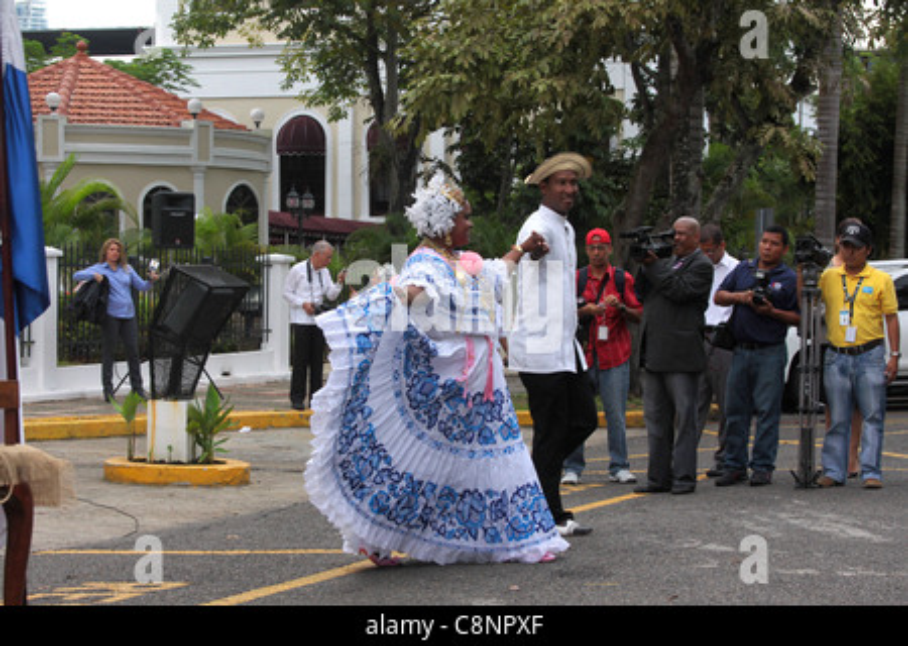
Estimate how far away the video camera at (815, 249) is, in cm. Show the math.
Edge pixels: (794, 255), (832, 255)
Actual size ≈ 27.1 cm
Size in the image = 832 - 794 = 38 px
Focal length ≈ 1500 px
Distance = focal length · actual size / size in the image = 1500 · 27.1 / 38 = 1069.7 cm
